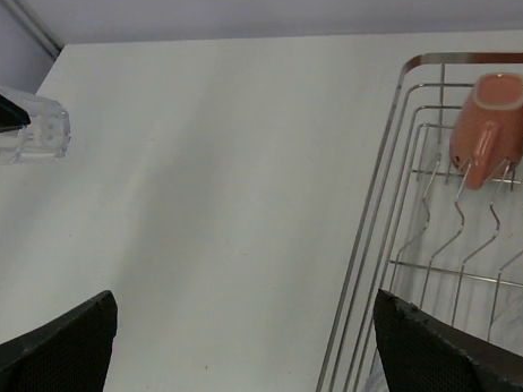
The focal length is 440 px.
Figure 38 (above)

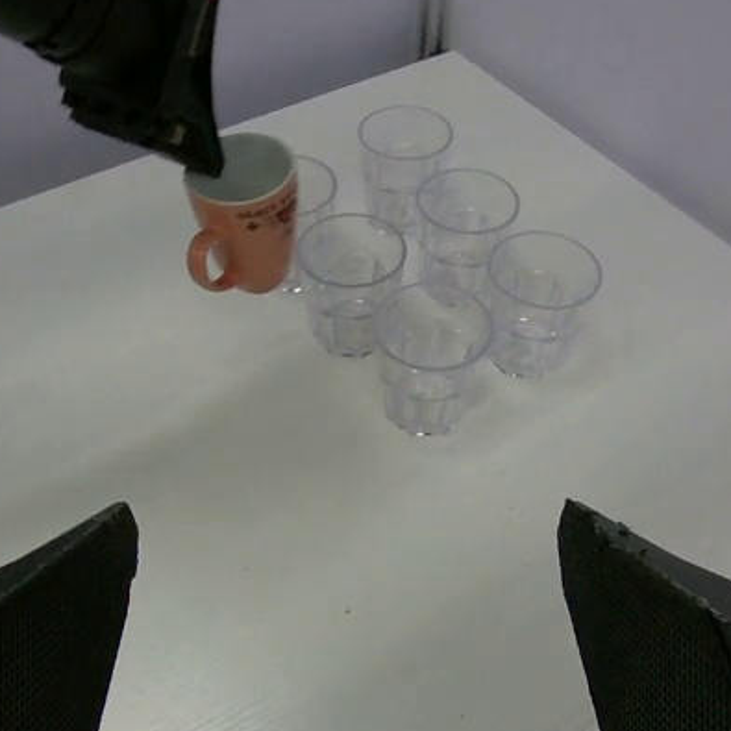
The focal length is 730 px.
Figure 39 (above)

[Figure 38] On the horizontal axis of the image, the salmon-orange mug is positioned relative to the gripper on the right.
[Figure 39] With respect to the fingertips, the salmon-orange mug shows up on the left side of the frame.
